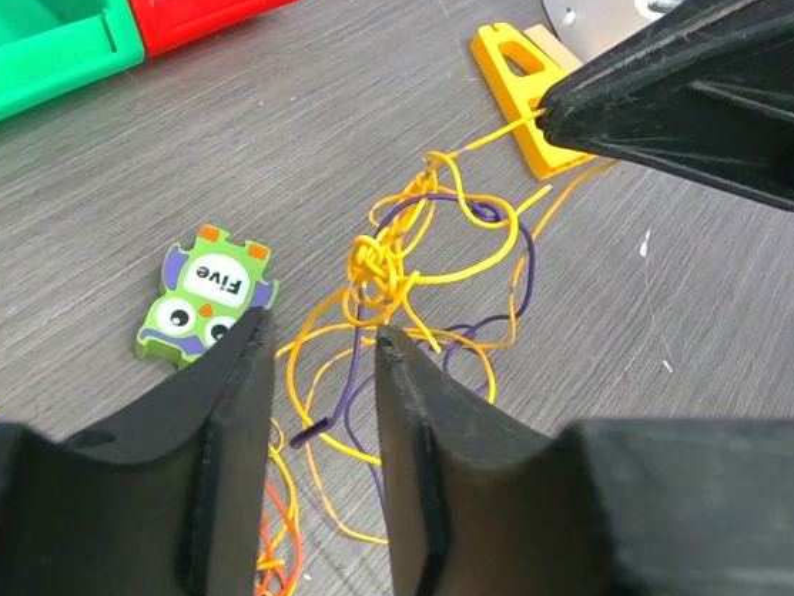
- the green owl tile at column 207, row 298 range from camera: 283 millimetres
- the green owl tile at column 207, row 298 lateral side: Left
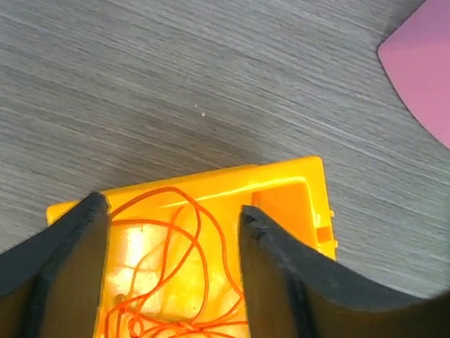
- the orange bin at column 292, row 186 range from camera: 202 millimetres
- the orange bin at column 292, row 186 lateral side: Right
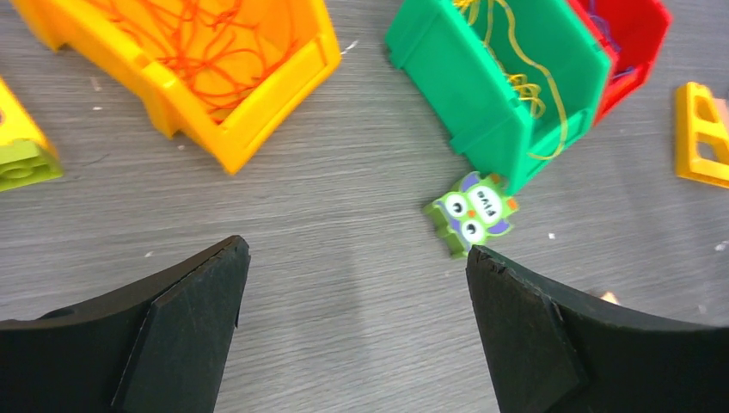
- the orange bin at column 258, row 129 range from camera: 232 millimetres
- the orange bin at column 258, row 129 lateral side: Left
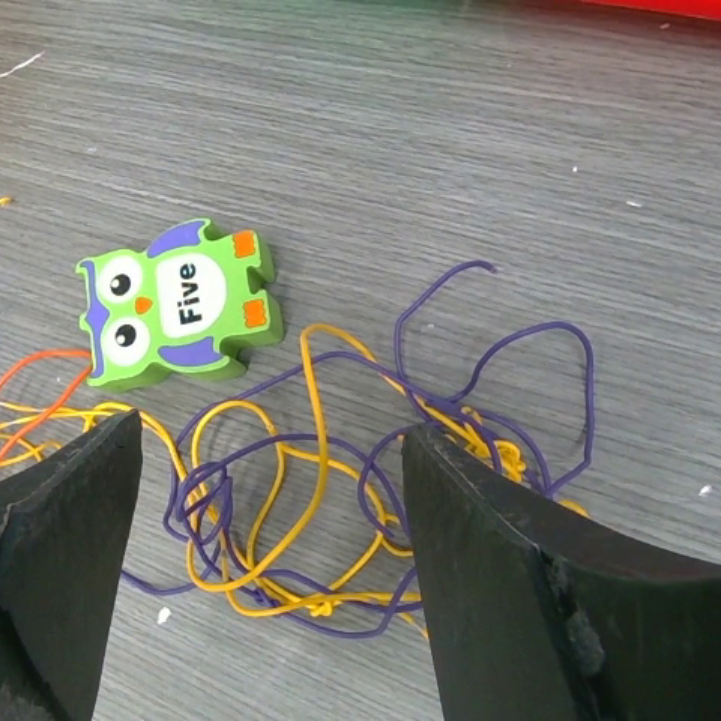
- the green owl tile at column 176, row 307 range from camera: 222 millimetres
- the green owl tile at column 176, row 307 lateral side: Left
